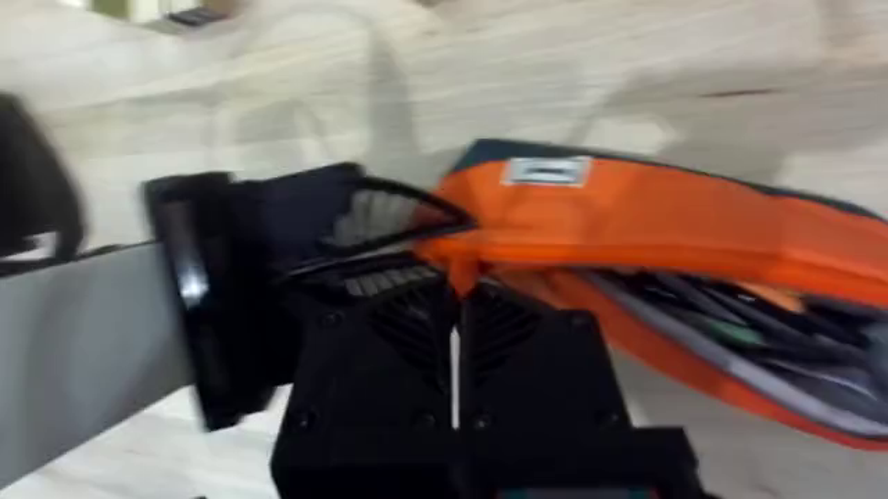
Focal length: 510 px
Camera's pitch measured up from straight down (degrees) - 25°
